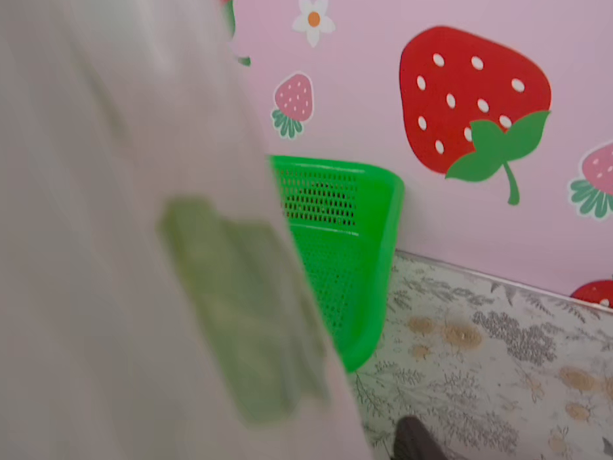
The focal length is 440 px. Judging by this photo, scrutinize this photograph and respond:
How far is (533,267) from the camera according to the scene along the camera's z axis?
1.872ft

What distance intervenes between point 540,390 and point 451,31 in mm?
368

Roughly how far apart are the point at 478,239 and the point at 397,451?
542 millimetres

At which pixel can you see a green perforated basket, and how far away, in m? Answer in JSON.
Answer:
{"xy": [352, 248], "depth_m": 0.618}

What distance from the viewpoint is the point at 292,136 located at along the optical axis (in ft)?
2.193

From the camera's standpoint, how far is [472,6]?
48.6 centimetres

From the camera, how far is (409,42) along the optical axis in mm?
534

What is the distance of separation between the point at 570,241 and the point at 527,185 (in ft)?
0.263

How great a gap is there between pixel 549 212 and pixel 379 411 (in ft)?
1.019

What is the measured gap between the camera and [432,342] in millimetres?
479

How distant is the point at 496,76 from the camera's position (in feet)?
1.655

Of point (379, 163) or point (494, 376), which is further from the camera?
point (379, 163)

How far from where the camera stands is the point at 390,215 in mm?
507

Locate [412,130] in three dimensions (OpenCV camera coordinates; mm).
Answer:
(139, -124, 577)

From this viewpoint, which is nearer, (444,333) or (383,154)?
(444,333)

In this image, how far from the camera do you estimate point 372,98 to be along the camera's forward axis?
586 millimetres

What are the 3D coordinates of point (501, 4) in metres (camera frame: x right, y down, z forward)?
(0.213, -0.232, 0.473)

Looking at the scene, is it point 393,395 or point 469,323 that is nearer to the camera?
point 393,395
